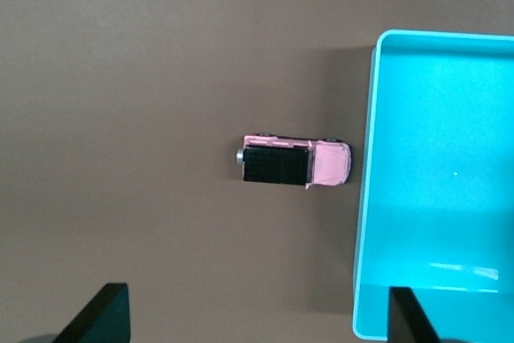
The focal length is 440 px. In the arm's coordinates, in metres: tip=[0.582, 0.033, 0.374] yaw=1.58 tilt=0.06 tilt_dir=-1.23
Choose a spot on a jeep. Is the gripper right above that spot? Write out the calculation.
Jeep: pixel (295, 164)
Going straight down, the gripper lands at: (294, 150)
Offset right in the image ≈ 0.000 m
Offset up in the image ≈ -0.015 m
Image right, in the arm's axes = (cos(yaw), sin(yaw)) = (cos(1.58), sin(1.58)) = (-0.009, 1.000)
Image up, in the arm's axes = (-sin(yaw), cos(yaw)) = (-1.000, -0.009)
Move = offset right × image right + offset up × image up = 0.000 × (-0.009, 1.000) + (-0.015) × (-1.000, -0.009) = (0.015, 0.000) m
Target = tip + move = (0.582, 0.033) + (0.015, 0.000) = (0.597, 0.033) m
Distance to move = √(0.015² + 0.000²) = 0.015 m
Lined up (within 0.02 m)? 0.015 < 0.02, so yes
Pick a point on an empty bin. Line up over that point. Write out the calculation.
Empty bin: pixel (473, 189)
Going straight down, the gripper lands at: (294, 150)
Offset right in the image ≈ 0.200 m
Offset up in the image ≈ -0.050 m
Image right, in the arm's axes = (cos(yaw), sin(yaw)) = (cos(1.58), sin(1.58)) = (-0.009, 1.000)
Image up, in the arm's axes = (-sin(yaw), cos(yaw)) = (-1.000, -0.009)
Move = offset right × image right + offset up × image up = 0.200 × (-0.009, 1.000) + (-0.050) × (-1.000, -0.009) = (0.048, 0.200) m
Target = tip + move = (0.582, 0.033) + (0.048, 0.200) = (0.630, 0.233) m
Distance to move = √(0.048² + 0.200²) = 0.206 m
Lined up already (within 0.02 m)? 0.206 ≥ 0.02, so no
